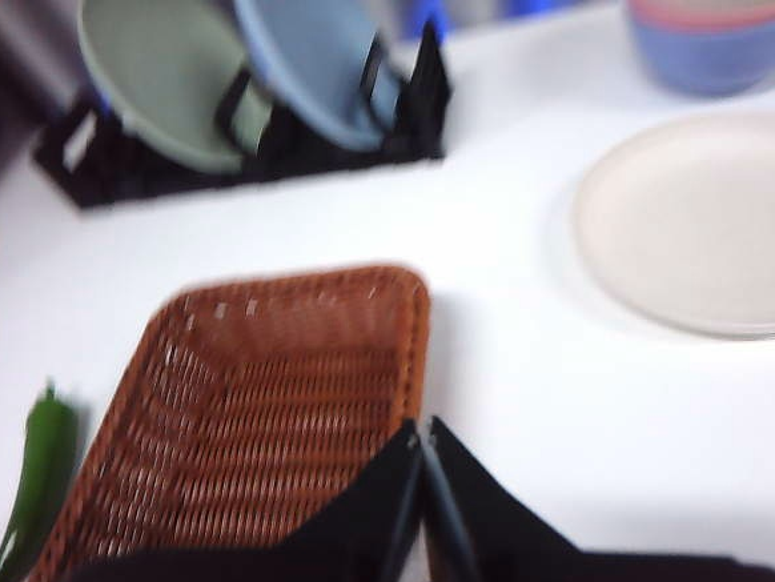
The round white plate @ (707,219) — how far ahead of the fingertips along the approach axis?
Around 12.1 in.

What lateral offset separates the round white plate @ (707,219) from the gripper's fingertips?
Right 7.7 in.

side-to-side offset of the basket @ (262,389) from fingertips
Left 4.4 in.

Compute the depth of the basket @ (262,389) in camera coordinates.
Around 16.5 in.

